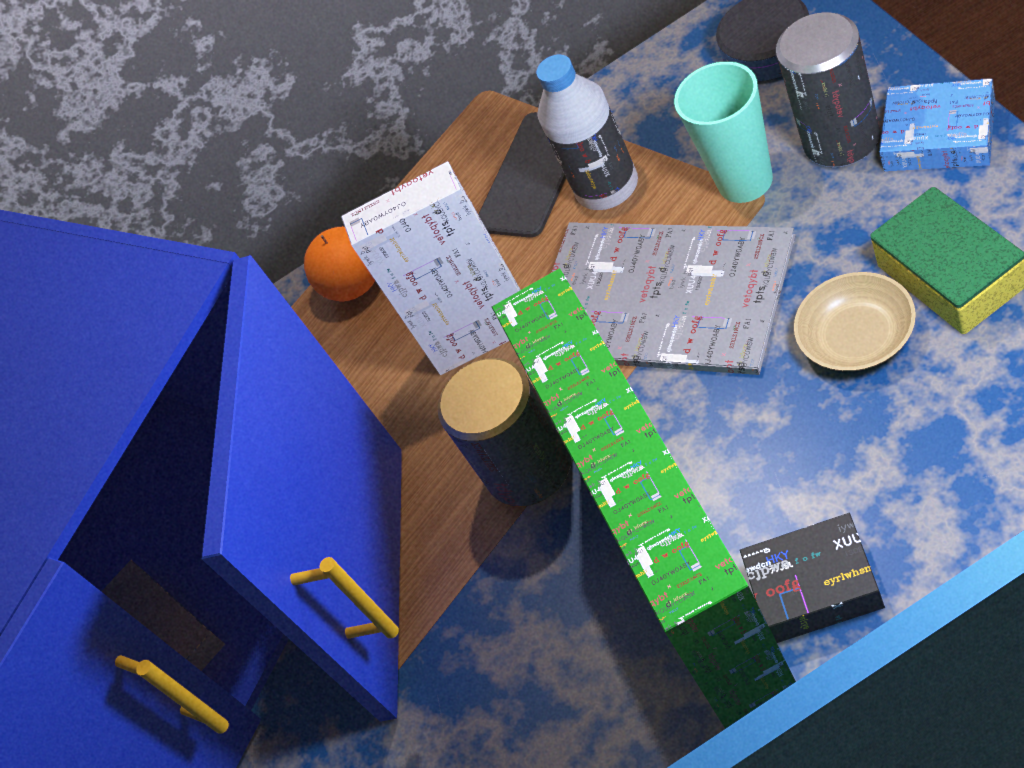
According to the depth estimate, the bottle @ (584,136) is 1.27m from the camera.
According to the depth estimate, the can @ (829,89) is 1.20m from the camera.
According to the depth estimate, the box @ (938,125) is 1.23m from the camera.
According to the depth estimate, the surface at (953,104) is 1.24m from the camera.
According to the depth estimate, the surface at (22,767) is 0.96m from the camera.
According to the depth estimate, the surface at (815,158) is 1.27m from the camera.
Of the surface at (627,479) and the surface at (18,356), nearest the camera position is the surface at (627,479).
